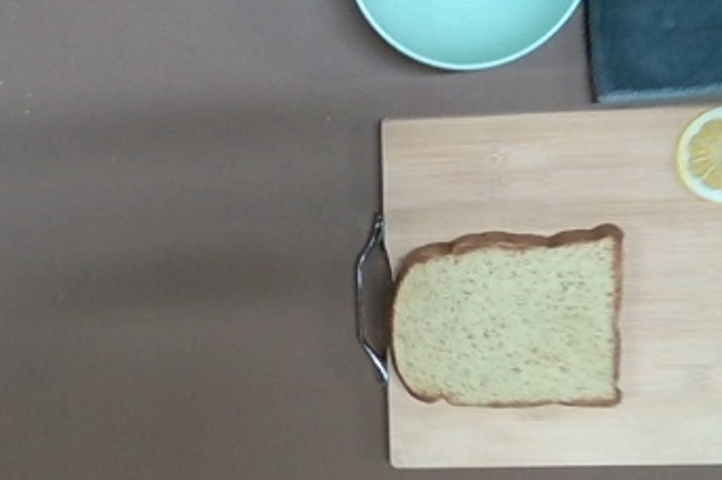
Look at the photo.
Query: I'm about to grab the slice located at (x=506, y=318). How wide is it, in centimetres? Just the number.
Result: 14.0
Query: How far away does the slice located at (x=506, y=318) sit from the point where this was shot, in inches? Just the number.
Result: 20.2
